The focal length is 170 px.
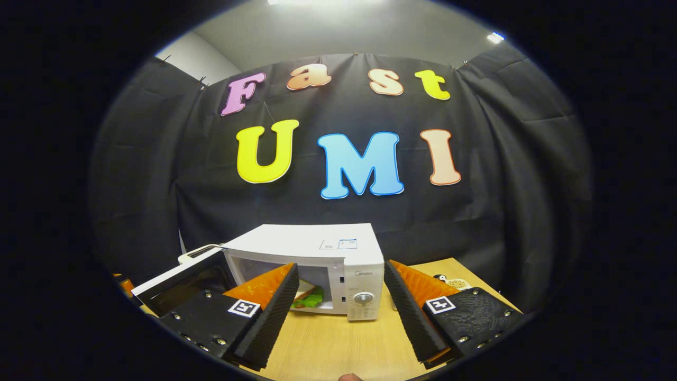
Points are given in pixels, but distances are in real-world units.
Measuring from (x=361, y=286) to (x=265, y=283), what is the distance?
25.5cm

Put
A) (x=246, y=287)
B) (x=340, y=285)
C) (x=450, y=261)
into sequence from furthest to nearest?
1. (x=450, y=261)
2. (x=340, y=285)
3. (x=246, y=287)

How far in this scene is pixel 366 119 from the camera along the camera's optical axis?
684mm

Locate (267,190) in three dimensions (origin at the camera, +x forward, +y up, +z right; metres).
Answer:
(0.687, 0.017, -0.313)

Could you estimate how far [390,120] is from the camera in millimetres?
681

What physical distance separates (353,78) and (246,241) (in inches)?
36.95

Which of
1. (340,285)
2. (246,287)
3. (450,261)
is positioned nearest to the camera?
(246,287)

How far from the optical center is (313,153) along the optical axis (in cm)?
68.6

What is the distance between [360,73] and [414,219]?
0.88 metres

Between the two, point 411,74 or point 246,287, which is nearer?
point 246,287

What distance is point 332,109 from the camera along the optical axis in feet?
2.25

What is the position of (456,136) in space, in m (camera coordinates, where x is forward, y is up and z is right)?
(0.653, 0.329, 0.584)

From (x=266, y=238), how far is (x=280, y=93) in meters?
0.78

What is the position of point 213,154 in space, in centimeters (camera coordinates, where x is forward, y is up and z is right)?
(68.6, 23.9, -66.7)

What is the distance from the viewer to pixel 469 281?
1.287 ft

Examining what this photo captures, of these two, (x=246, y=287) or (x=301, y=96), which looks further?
(x=301, y=96)

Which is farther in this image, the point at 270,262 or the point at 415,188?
the point at 415,188

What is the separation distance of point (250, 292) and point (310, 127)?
732 millimetres

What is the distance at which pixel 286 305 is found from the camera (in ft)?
0.30

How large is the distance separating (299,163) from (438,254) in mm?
783

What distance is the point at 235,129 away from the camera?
2.255 feet

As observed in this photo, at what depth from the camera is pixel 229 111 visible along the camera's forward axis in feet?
2.23

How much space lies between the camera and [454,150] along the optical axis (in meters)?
0.66
